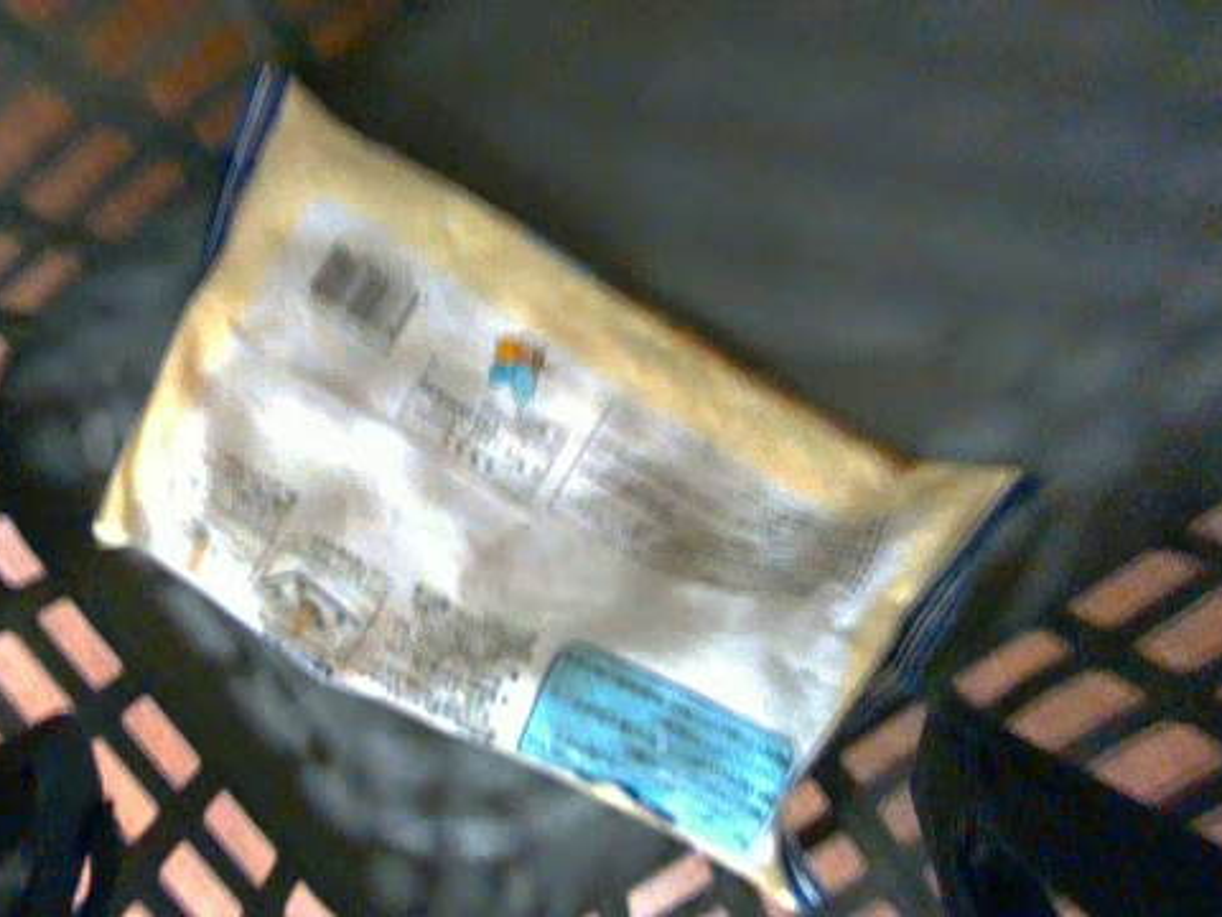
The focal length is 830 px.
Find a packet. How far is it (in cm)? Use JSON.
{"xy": [563, 543], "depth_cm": 21.3}
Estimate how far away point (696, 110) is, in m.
0.22
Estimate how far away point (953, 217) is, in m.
0.22
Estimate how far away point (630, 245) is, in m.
0.23
